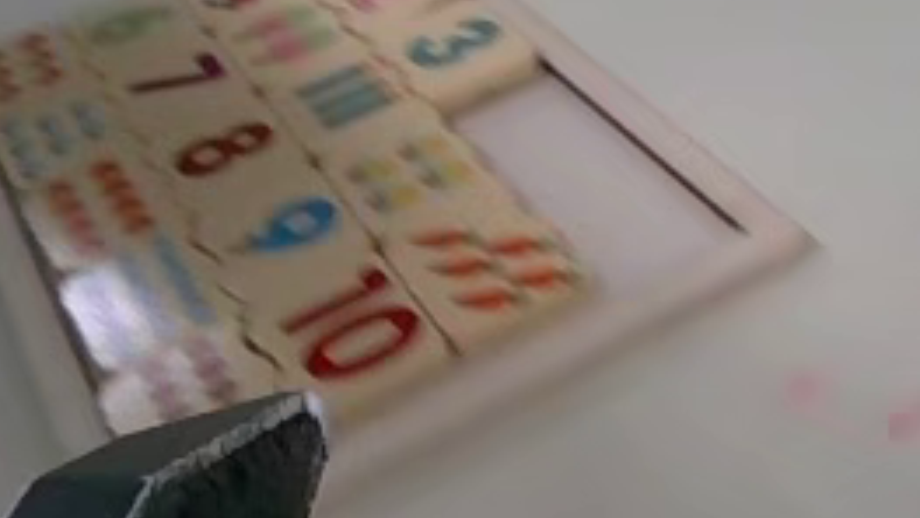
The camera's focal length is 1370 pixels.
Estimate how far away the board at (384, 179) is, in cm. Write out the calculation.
Real span ≈ 12.9 cm
Edges: (14, 328), (621, 85)
Span in the image = √((621 - 14)² + (328 - 85)²) = 654 px
Distance from the camera = focal length × real span / span in the image = 1370 × 12.9 / 654 = 27.0 cm
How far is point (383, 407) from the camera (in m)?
0.225
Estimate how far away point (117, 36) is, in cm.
33.5
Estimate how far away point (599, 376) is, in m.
0.226
